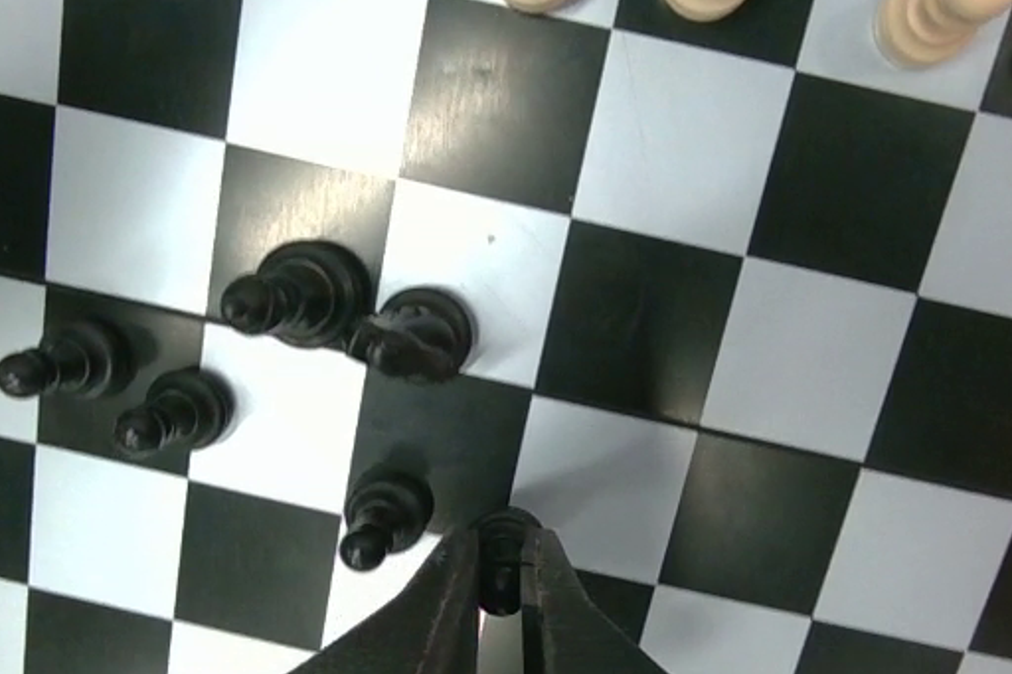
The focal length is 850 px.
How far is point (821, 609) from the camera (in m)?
0.166
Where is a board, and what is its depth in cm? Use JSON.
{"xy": [920, 321], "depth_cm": 15.1}
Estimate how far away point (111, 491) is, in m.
0.169
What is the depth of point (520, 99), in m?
0.145
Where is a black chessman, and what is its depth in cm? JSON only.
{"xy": [76, 362], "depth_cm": 15.1}
